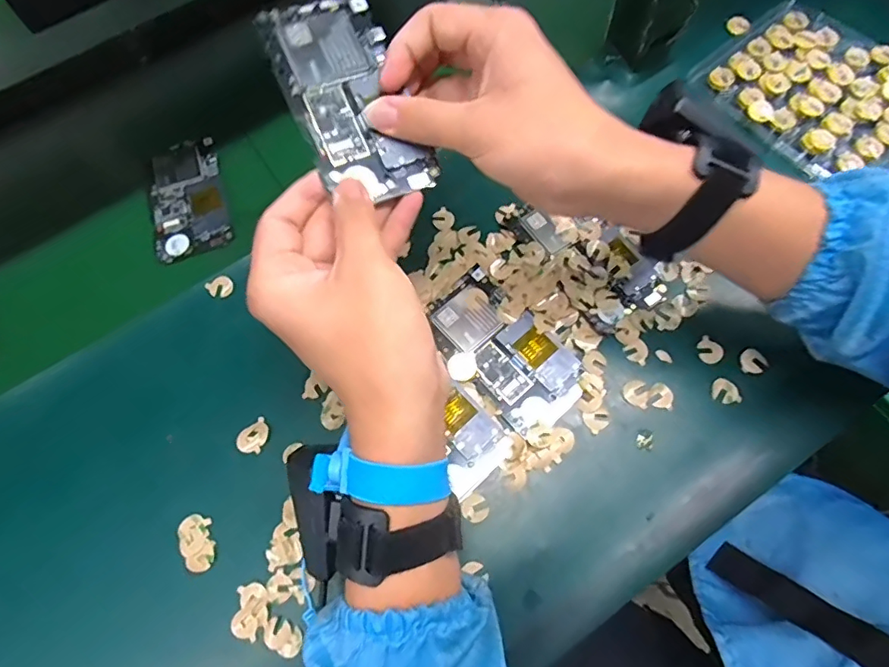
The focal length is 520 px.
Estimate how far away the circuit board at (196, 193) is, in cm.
46.5
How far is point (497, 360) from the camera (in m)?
0.377
